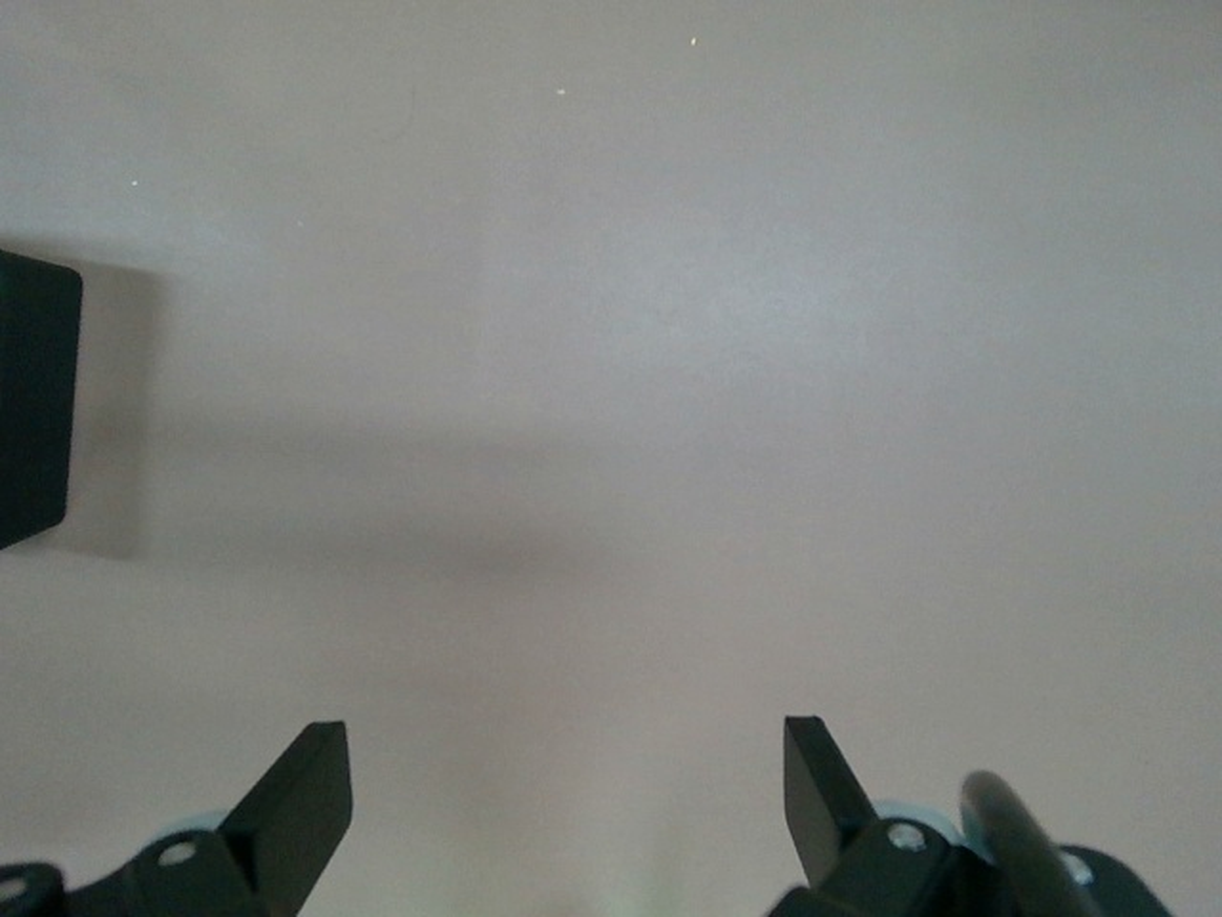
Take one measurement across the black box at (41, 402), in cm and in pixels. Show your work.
Real size ~ 21.2 cm
Endpoints: (41, 262), (41, 530)
Apparent size = 530 - 262 = 268 px
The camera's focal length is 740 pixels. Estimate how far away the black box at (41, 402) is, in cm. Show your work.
Distance = focal length * real size / apparent size = 740 * 21.2 / 268 = 58.5 cm
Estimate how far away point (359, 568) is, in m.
0.649
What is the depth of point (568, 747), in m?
0.675
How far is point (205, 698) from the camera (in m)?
0.665
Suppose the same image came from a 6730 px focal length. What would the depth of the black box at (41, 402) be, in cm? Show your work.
Distance = focal length * real size / apparent size = 6730 * 21.2 / 268 = 532.4 cm
